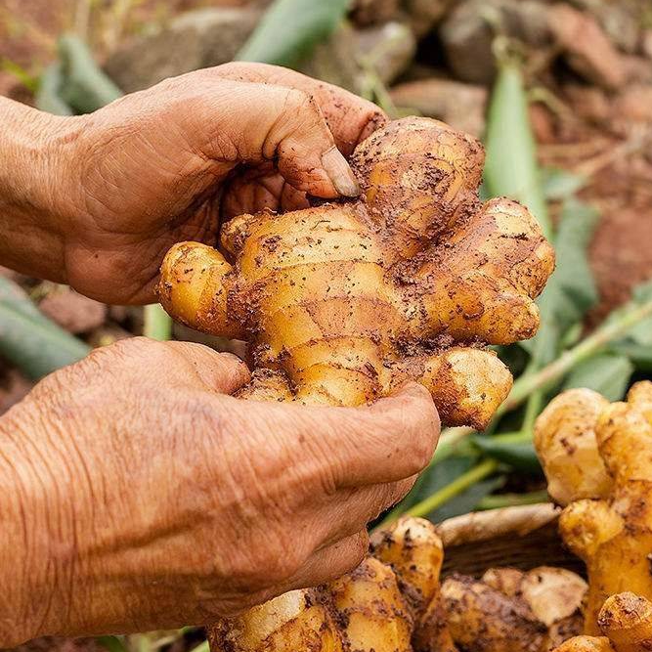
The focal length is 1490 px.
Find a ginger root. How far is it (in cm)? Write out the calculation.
Location: (376, 282)
Endpoints: (171, 315), (552, 253)
Size in pixels = √((552 - 171)² + (315 - 253)²) = 386 px
Physical size ≈ 15.5 cm
Distance from the camera = focal length × physical size / size in pixels = 1490 × 15.5 / 386 = 59.8 cm
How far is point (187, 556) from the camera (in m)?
0.520
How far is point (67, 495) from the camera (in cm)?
51.5
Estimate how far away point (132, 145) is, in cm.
61.5
